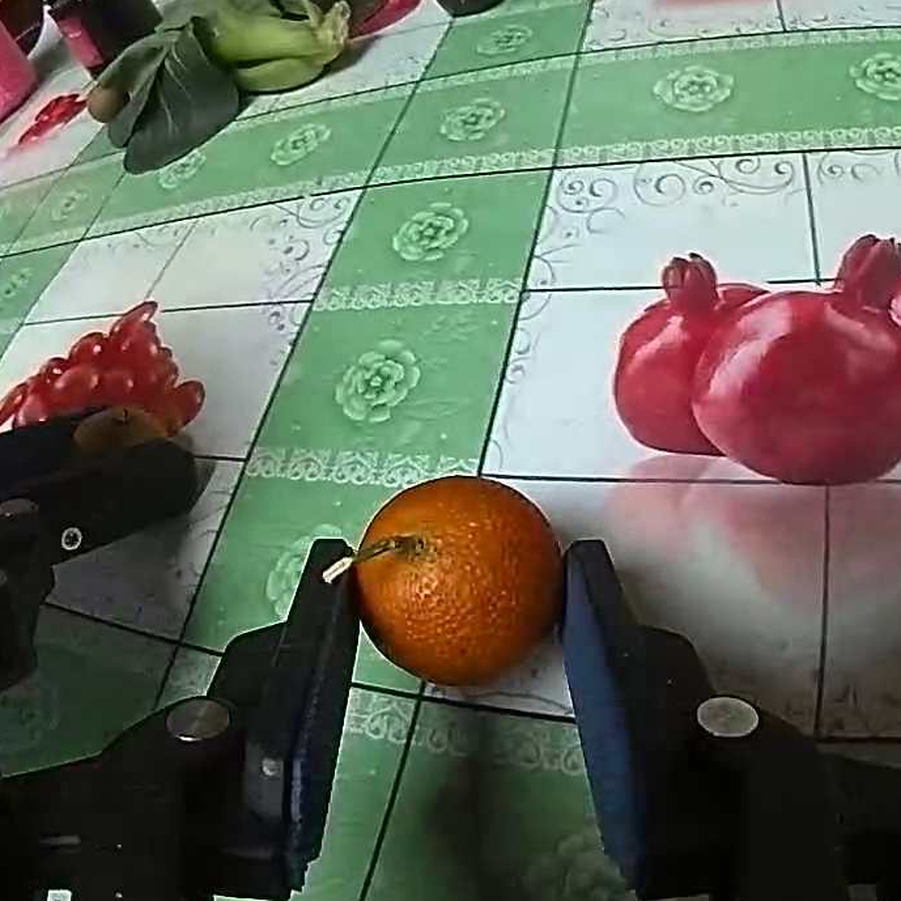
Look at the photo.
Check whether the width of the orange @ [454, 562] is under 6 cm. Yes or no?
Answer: Yes.
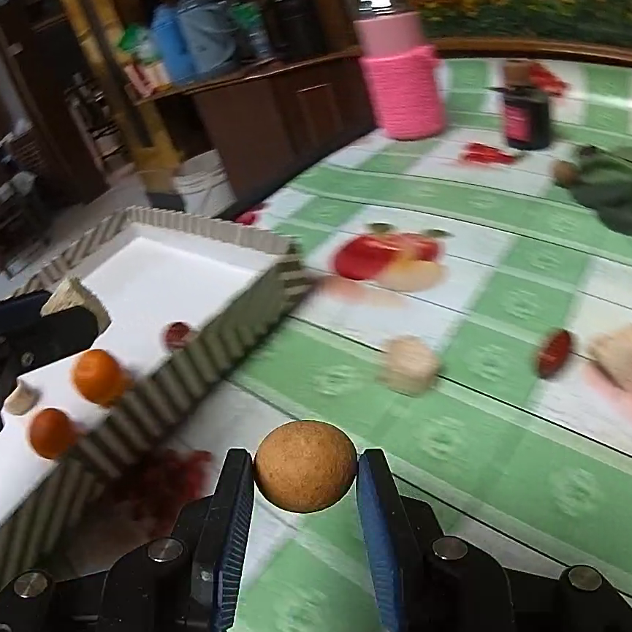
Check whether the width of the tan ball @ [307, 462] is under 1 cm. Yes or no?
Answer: No.
